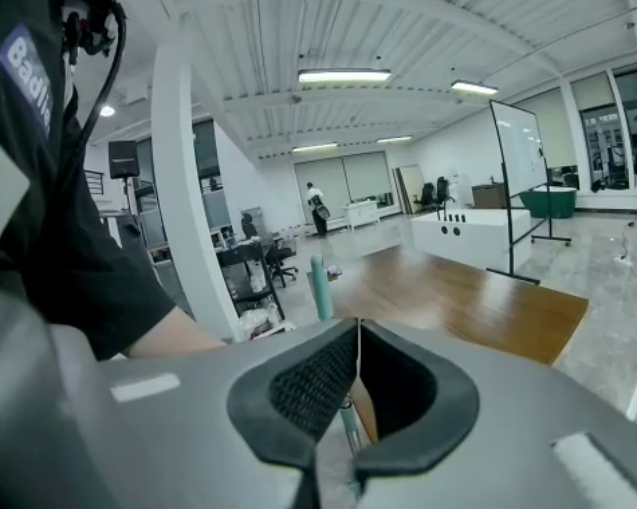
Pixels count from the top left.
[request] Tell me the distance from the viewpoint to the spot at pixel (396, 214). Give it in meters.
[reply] 5.1
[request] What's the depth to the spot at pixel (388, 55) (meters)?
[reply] 1.7
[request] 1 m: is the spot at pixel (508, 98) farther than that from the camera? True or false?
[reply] true
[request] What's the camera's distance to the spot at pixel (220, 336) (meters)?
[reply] 1.5
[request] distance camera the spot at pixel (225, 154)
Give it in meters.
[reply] 5.2
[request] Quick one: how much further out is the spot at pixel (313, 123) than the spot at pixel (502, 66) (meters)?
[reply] 2.4
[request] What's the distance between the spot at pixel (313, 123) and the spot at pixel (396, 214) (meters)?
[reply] 3.1
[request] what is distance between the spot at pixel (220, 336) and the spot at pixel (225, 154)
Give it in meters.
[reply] 5.3
